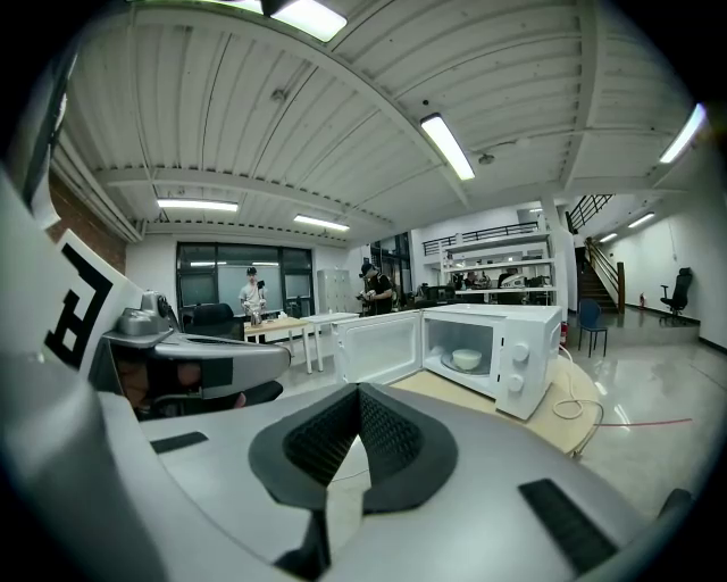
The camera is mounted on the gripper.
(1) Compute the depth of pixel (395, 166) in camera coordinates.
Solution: 7.0 ft.
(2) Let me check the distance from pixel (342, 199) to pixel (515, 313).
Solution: 10.8 ft.
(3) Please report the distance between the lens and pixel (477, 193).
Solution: 8.8 ft.
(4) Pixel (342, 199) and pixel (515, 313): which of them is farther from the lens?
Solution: Pixel (342, 199).
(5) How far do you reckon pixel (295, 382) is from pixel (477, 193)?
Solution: 14.7 ft.
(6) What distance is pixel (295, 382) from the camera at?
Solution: 6.8 ft.
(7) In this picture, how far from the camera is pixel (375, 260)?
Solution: 18.7 ft.
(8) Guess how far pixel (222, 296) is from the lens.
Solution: 11.1 ft.
